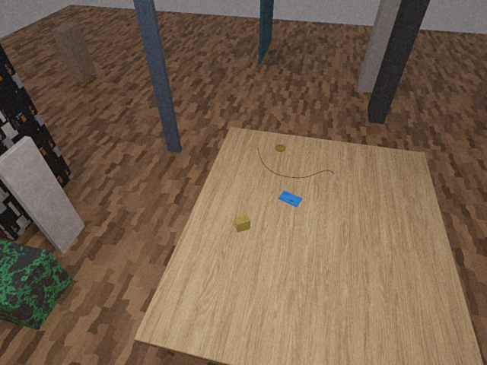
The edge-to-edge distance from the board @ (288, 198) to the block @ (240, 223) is 0.182 m.
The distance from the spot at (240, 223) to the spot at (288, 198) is 0.266 m.
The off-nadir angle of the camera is 45 degrees.
